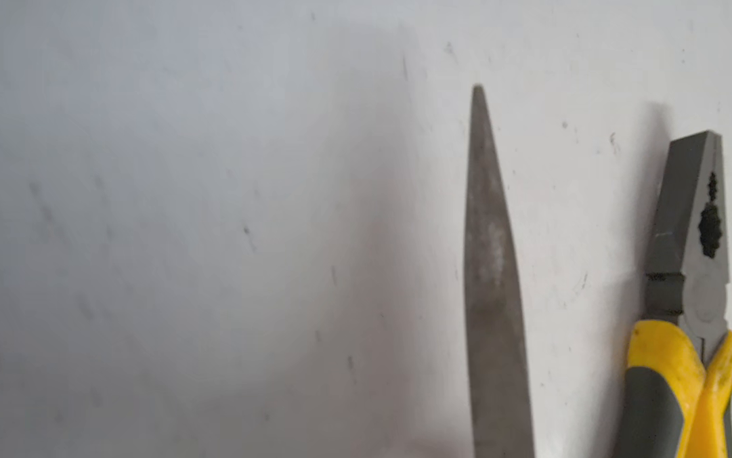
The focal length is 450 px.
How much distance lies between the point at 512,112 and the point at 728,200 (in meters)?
0.096

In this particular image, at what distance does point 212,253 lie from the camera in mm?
86

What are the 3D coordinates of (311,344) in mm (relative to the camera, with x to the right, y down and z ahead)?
(-9, 21, 89)

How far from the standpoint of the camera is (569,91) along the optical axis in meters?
0.114

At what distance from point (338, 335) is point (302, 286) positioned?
11mm

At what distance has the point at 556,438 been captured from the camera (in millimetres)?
105

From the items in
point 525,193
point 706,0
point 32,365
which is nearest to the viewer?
point 32,365

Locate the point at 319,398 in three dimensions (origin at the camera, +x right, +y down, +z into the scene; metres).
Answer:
(-0.008, 0.030, 0.089)

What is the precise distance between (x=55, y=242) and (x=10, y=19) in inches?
1.13

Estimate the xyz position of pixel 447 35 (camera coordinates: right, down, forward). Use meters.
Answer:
(0.019, -0.039, 0.103)

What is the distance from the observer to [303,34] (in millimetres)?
94

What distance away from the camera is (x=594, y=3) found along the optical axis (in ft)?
0.392

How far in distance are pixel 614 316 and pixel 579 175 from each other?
0.127 feet

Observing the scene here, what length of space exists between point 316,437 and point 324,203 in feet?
0.136

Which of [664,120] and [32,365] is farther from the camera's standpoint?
[664,120]

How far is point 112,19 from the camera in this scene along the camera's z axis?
8.6 centimetres

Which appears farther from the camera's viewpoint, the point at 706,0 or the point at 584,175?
the point at 706,0

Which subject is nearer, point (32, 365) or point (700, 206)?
point (32, 365)

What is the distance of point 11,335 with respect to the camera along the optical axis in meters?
0.079

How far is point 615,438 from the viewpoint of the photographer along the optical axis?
0.111m

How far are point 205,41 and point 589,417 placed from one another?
11.5cm

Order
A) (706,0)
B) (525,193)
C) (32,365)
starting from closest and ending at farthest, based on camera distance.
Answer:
(32,365) → (525,193) → (706,0)

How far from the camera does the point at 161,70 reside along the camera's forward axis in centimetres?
8.7
